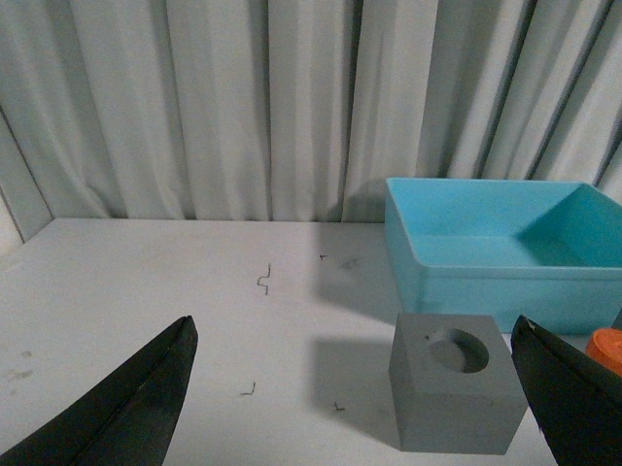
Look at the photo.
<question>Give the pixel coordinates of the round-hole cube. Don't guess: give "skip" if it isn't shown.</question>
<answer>(454, 392)</answer>
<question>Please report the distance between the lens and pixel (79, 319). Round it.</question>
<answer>That's 19 inches.</answer>
